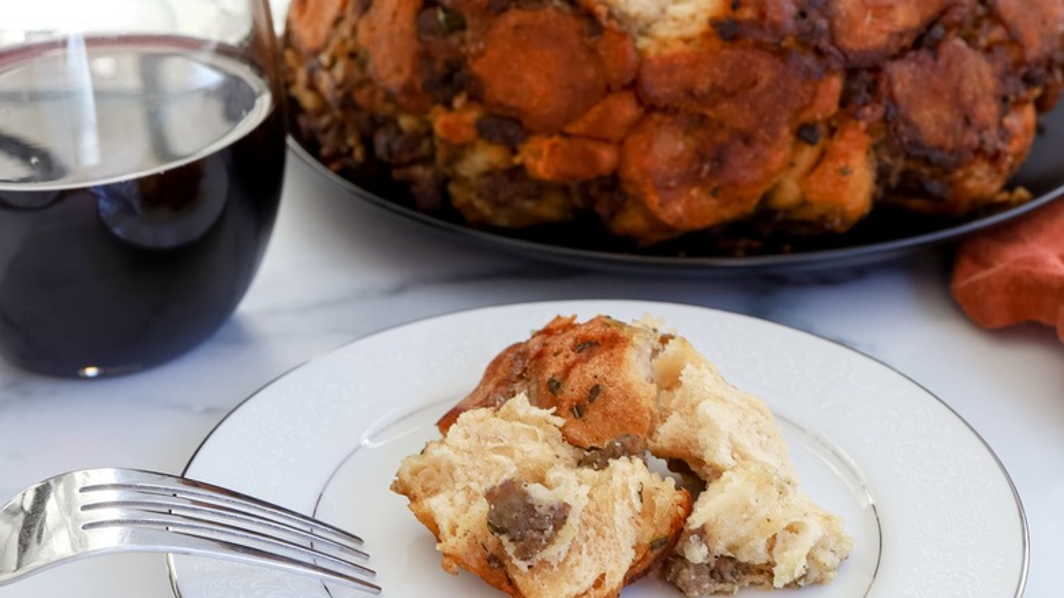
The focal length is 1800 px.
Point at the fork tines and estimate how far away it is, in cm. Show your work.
Pixel: (225, 526)
Opposite edges: (81, 490), (373, 572)
Apparent span = sqrt((373 - 81)**2 + (572 - 490)**2) = 303 px
Physical span ~ 6.1 cm
Depth = focal length * physical span / apparent span = 1800 * 6.1 / 303 = 36.2 cm
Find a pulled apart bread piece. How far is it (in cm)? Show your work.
Pixel: (737, 488)
Opposite edges: (669, 343), (786, 586)
Apparent span = sqrt((786 - 669)**2 + (586 - 343)**2) = 270 px
Physical span ~ 5.5 cm
Depth = focal length * physical span / apparent span = 1800 * 5.5 / 270 = 36.7 cm
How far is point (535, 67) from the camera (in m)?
0.461
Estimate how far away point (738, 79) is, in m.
0.456
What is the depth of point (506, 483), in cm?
35.9
